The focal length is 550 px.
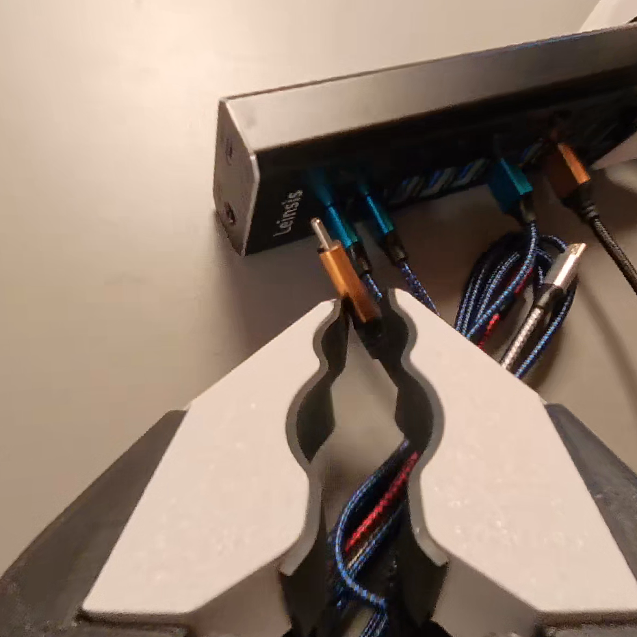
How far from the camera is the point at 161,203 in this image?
0.602 feet

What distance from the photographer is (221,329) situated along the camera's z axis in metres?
0.174

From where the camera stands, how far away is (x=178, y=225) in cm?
18.2

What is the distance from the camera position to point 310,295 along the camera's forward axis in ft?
0.606

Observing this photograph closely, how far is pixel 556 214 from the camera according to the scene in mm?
220

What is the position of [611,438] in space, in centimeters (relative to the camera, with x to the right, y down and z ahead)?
(10.9, 4.5, 19.1)

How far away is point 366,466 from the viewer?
6.62 inches

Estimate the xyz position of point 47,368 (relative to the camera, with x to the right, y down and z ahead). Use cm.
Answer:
(-7.4, 1.5, 15.9)

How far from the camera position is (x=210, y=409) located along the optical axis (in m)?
0.096

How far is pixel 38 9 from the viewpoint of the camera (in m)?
0.197

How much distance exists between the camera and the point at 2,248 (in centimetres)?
16.8

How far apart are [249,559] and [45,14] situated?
0.650 feet

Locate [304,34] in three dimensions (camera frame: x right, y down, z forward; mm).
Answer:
(-3, -106, 220)
